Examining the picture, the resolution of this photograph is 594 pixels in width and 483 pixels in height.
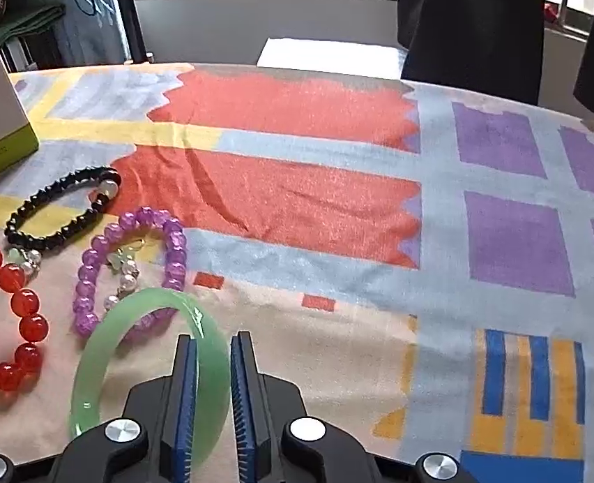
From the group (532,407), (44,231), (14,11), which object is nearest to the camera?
(532,407)

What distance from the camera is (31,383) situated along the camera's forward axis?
155 mm

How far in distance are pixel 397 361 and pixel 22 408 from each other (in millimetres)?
161

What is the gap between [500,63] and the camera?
49.5cm

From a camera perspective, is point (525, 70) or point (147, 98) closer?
point (147, 98)

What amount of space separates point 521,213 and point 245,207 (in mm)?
158

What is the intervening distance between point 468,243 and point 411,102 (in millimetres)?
128

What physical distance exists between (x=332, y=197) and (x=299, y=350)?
0.294ft

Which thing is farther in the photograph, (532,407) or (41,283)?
(41,283)

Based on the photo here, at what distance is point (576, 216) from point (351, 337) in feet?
0.544

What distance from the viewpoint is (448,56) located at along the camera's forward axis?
0.581 meters

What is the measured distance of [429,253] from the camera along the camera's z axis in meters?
0.205

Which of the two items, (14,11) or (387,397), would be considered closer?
(387,397)

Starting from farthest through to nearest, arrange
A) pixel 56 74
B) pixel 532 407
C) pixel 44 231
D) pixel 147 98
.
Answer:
1. pixel 56 74
2. pixel 147 98
3. pixel 44 231
4. pixel 532 407

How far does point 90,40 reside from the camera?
0.882 m

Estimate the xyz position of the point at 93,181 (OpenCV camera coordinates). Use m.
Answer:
(-0.123, -0.038, 0.240)

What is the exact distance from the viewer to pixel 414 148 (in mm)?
257

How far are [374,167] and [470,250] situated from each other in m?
0.074

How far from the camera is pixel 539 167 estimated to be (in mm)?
249

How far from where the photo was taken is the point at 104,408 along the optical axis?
15.1 centimetres

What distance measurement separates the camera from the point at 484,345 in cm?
17.2

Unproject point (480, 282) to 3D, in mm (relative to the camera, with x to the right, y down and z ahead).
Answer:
(89, 19, 194)

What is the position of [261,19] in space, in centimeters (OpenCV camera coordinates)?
(-6.6, -54.8, 96.6)
